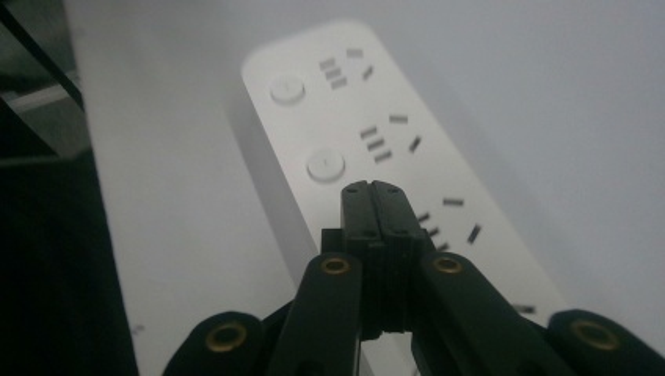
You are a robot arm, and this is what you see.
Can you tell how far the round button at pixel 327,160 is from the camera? roughly 5.3 in
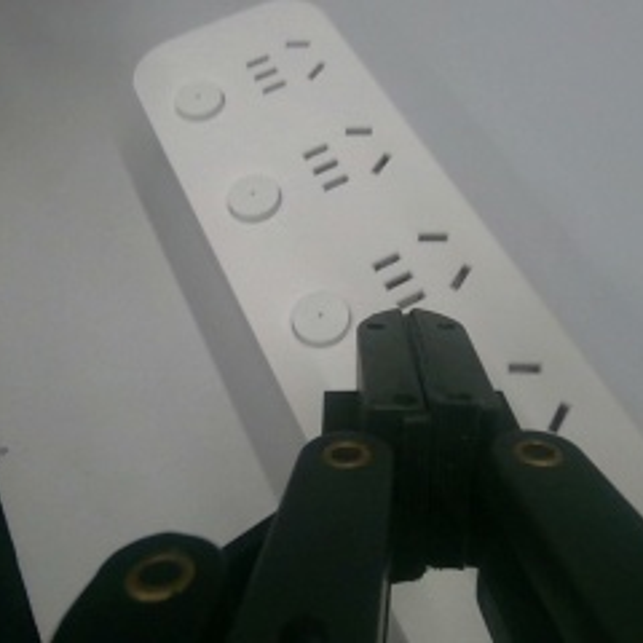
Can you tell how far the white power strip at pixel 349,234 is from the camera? roughly 6.1 in
